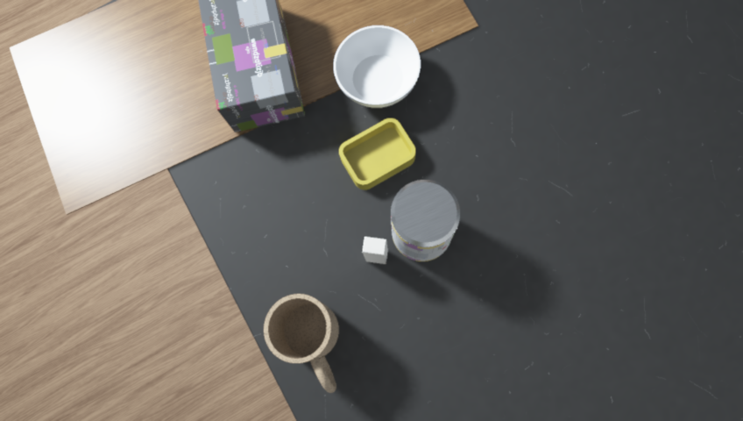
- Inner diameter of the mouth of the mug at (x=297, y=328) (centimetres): 6.3
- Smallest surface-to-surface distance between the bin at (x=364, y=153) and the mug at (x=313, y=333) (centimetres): 15.2
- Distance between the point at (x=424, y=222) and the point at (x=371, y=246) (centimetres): 7.1
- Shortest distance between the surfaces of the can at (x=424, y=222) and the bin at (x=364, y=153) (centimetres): 4.6
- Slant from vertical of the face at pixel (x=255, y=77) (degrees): 90
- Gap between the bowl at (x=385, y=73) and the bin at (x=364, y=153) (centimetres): 1.5
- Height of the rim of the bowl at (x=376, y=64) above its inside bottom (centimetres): 3.6
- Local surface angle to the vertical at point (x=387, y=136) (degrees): 90
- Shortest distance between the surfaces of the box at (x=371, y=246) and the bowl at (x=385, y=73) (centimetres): 17.3
